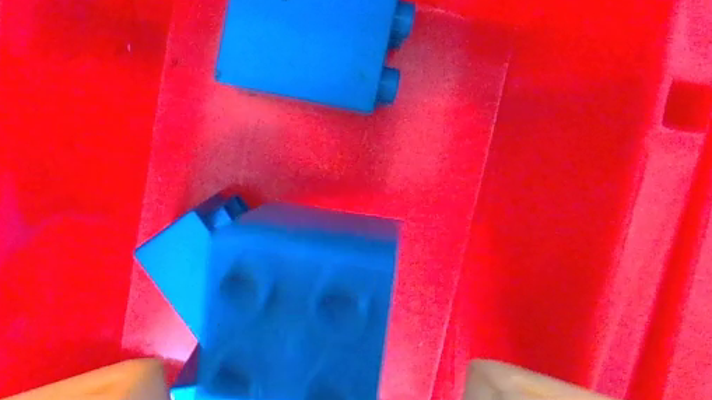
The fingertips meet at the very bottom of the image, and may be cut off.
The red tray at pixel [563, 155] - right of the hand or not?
yes
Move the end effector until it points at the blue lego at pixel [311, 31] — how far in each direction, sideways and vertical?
left 0.1 cm and up 4.8 cm
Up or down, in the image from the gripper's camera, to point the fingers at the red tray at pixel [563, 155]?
up
